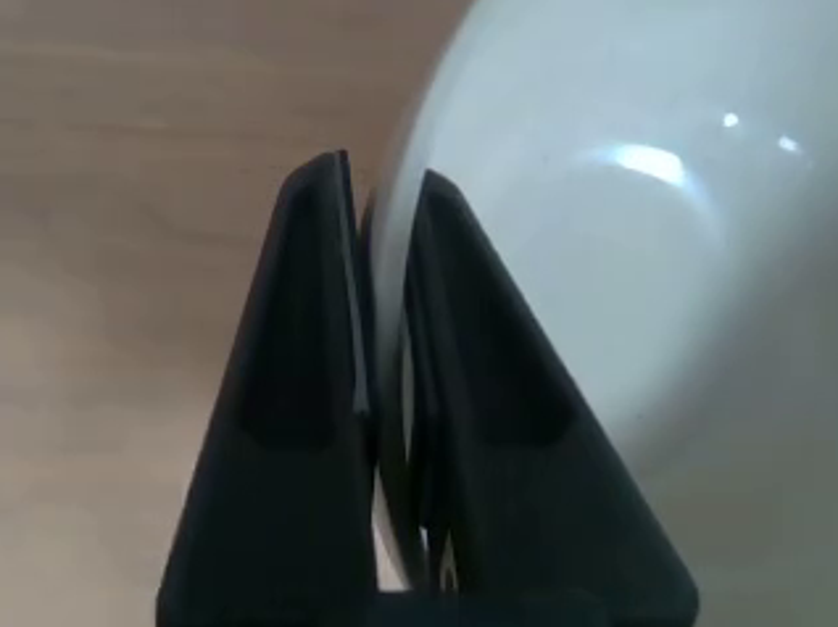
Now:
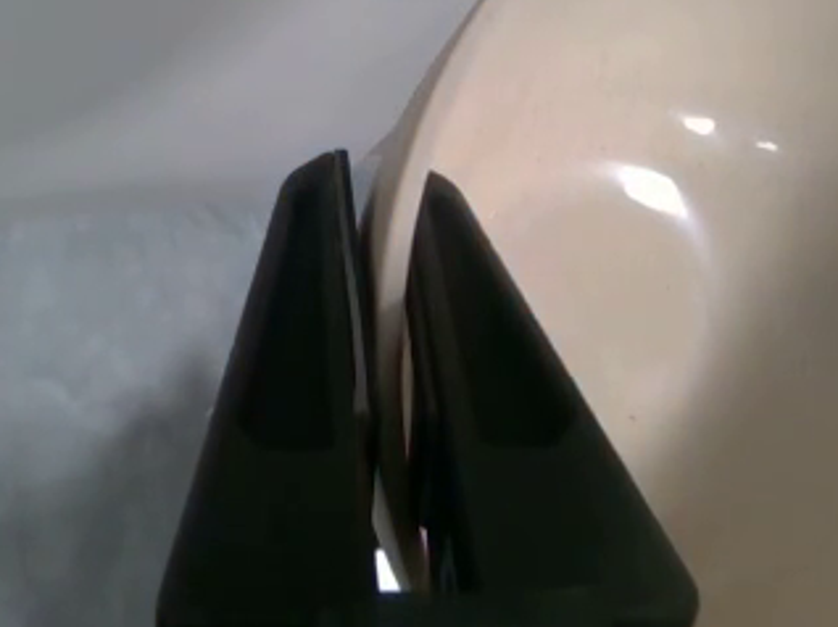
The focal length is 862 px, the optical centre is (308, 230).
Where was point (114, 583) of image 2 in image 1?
out of view
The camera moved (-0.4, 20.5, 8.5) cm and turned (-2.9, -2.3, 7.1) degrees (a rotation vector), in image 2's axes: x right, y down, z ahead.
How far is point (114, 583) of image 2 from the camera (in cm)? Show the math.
In image 1: out of view, so can't triangulate
Depth ≈ 73.1 cm
